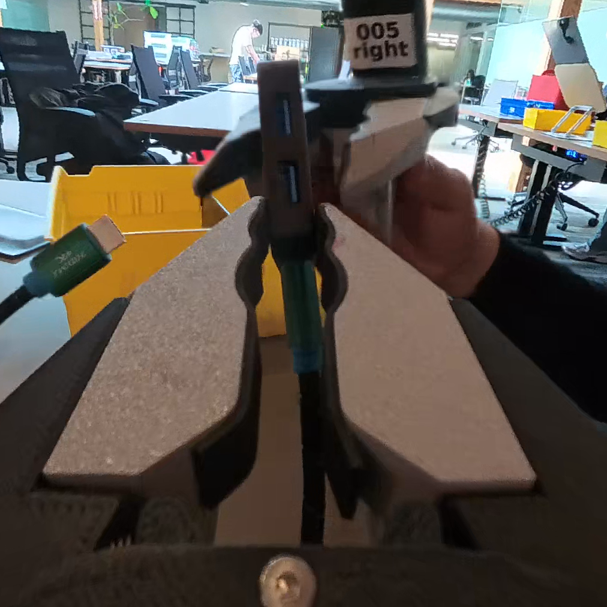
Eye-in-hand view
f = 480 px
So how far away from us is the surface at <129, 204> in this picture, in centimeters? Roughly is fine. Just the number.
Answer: 49
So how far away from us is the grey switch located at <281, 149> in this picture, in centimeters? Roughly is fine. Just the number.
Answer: 13
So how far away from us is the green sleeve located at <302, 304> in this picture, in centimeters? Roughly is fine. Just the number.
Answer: 14
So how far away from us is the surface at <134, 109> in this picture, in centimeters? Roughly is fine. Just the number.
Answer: 224
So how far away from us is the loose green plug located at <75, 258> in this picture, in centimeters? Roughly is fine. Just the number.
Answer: 13
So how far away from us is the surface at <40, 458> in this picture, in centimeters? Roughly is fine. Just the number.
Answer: 7
